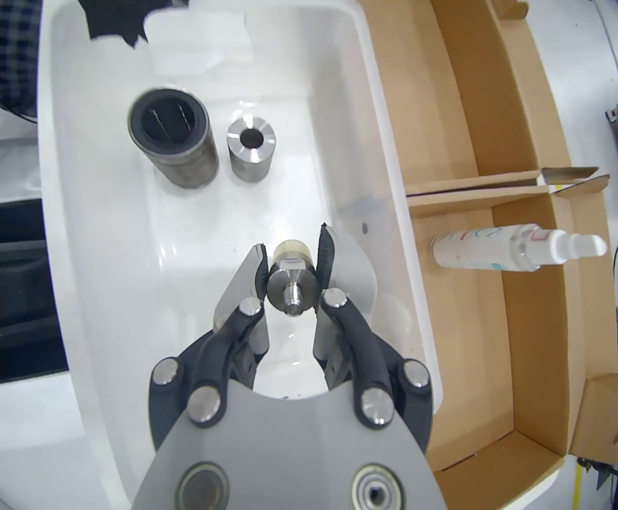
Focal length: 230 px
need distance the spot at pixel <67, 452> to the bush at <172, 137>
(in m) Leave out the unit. 0.589
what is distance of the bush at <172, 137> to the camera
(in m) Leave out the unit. 0.176
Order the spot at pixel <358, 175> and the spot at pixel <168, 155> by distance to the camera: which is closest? spot at pixel <168, 155>
